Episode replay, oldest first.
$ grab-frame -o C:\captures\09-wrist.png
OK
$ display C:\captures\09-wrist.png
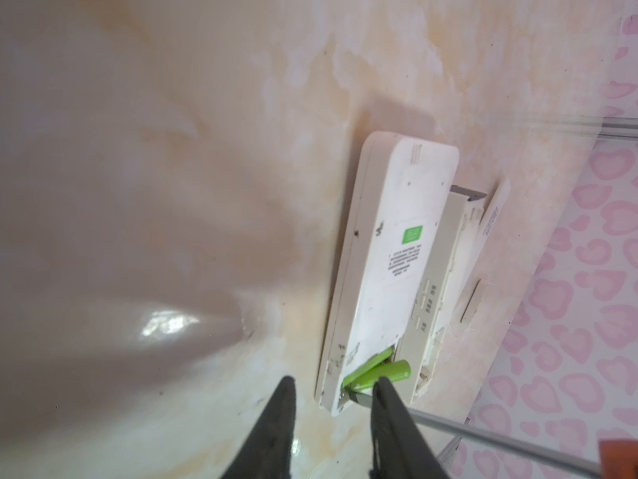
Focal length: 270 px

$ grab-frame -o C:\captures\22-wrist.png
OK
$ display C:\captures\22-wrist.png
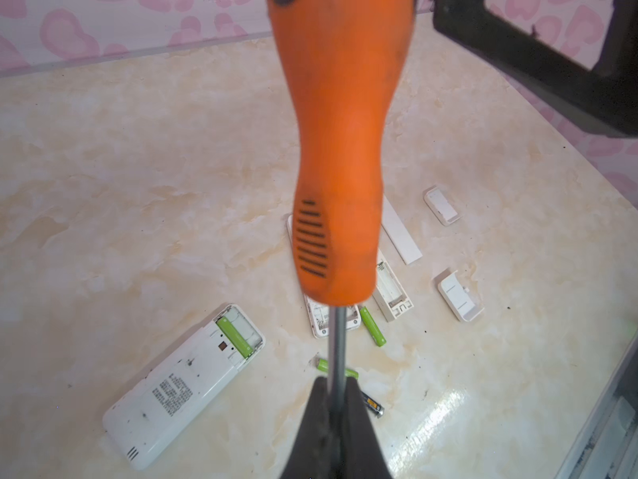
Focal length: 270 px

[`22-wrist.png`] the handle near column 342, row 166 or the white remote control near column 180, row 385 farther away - The white remote control.
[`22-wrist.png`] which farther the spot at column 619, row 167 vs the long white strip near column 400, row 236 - The spot at column 619, row 167.
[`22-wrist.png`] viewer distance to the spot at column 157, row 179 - 33.3 cm.
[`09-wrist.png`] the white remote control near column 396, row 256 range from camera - 12.0 cm.
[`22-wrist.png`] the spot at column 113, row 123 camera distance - 35.3 cm.
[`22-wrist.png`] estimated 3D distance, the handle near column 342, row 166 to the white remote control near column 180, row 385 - 25.8 cm.
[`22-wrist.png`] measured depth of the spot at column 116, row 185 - 32.1 cm.
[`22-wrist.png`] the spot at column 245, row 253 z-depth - 31.3 cm.
